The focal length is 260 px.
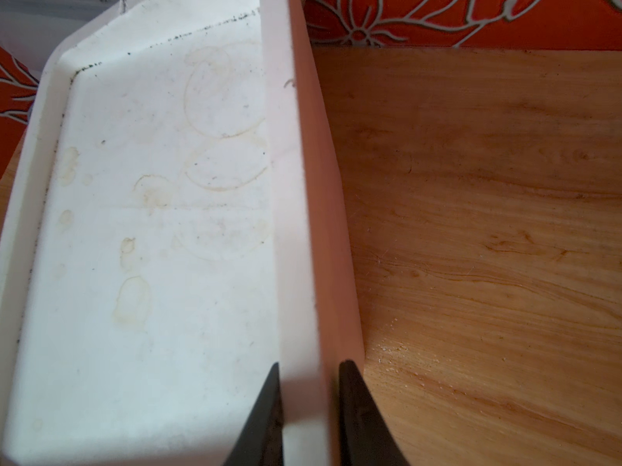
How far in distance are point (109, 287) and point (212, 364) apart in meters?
0.07

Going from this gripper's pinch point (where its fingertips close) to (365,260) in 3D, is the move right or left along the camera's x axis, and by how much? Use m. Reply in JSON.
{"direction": "right", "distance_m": 0.072}

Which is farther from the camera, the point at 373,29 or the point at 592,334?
the point at 373,29

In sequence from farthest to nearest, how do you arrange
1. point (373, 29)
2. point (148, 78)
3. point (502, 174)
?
point (373, 29)
point (502, 174)
point (148, 78)

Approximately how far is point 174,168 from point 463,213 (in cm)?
33.8

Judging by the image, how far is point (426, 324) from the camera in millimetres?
320

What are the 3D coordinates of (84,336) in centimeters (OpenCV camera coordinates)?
(-11.1, 4.7, 13.1)

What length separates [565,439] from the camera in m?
0.27

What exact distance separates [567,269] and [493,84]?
25.3 centimetres

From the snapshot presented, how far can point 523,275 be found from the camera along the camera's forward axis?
12.14 inches

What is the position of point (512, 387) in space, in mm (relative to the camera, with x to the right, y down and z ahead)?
(222, 159, 287)

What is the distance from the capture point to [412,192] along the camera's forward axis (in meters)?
0.36

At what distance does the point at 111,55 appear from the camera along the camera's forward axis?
17.8 cm

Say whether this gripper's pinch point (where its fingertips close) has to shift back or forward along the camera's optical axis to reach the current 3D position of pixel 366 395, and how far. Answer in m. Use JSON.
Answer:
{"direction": "back", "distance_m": 0.020}

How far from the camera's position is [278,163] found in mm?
96

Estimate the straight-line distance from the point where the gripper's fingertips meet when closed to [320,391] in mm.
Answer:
21

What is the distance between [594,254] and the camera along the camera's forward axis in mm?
298

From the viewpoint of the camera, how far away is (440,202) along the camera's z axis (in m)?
0.35

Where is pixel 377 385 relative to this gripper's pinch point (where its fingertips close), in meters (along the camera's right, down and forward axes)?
(0.078, 0.122, 0.221)

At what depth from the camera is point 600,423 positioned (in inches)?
10.42

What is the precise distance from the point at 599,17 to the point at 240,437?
559mm

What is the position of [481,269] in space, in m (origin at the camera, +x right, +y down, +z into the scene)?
(0.210, 0.042, 0.320)

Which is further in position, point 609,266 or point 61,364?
point 609,266

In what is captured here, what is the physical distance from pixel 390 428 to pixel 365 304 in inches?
5.15

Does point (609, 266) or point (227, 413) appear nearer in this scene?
point (227, 413)

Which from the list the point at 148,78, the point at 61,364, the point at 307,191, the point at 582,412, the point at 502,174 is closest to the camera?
the point at 307,191

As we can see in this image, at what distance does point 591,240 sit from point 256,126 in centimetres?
40.0
